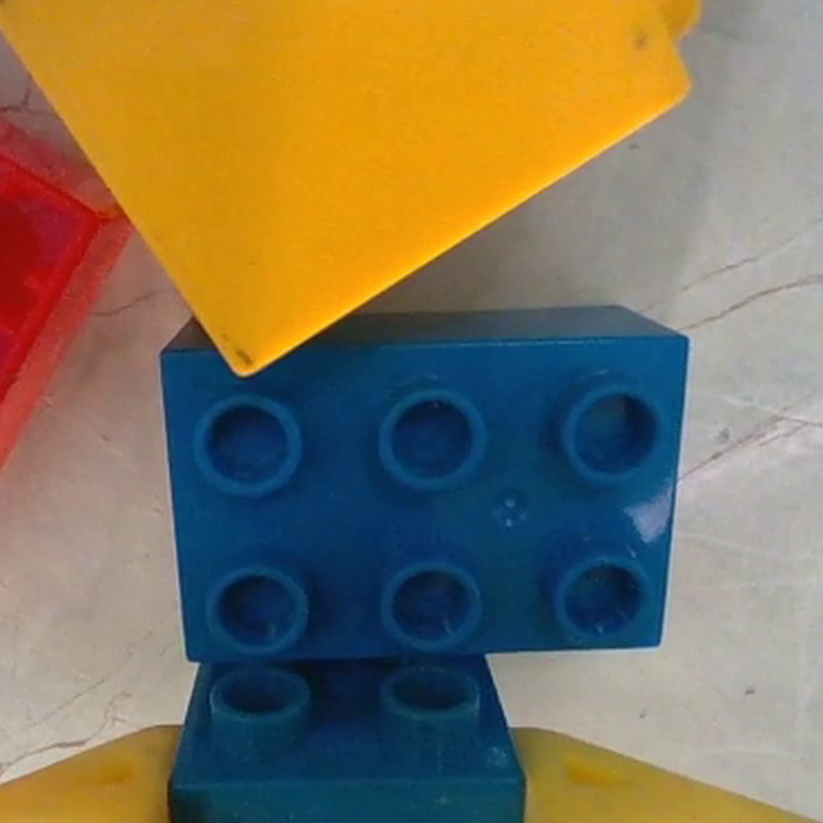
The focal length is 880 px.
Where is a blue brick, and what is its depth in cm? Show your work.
Position in the image: (436, 482)
Edges: (173, 492), (675, 476)
Apparent size = sqrt((675 - 173)^2 + (492 - 476)^2) = 502 px
Physical size: about 4.6 cm
Depth = focal length * physical size / apparent size = 880 * 4.6 / 502 = 8.1 cm
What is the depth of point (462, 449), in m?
0.08
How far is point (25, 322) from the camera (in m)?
0.07
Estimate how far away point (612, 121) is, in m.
0.06
